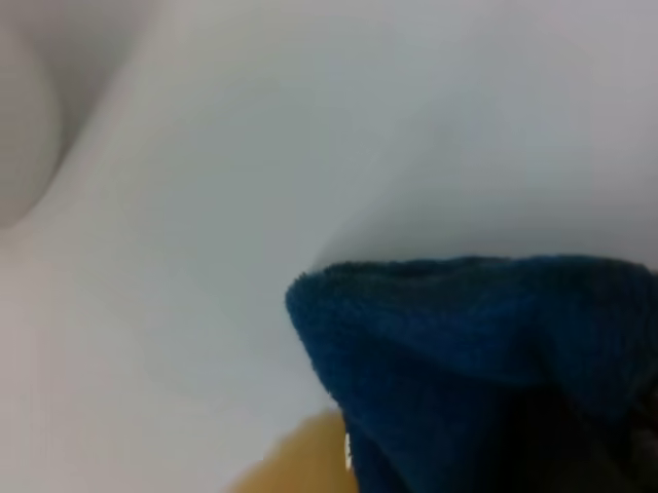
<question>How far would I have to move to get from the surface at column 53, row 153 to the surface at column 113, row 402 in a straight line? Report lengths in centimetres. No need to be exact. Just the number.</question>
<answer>6</answer>
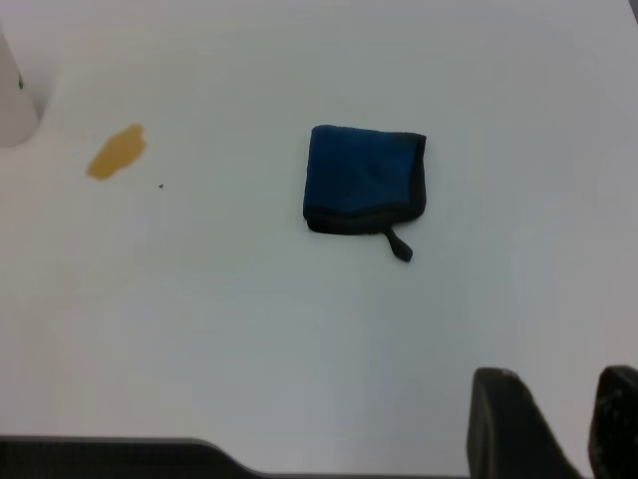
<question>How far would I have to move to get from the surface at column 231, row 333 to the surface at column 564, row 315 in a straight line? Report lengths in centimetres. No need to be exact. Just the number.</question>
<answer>28</answer>
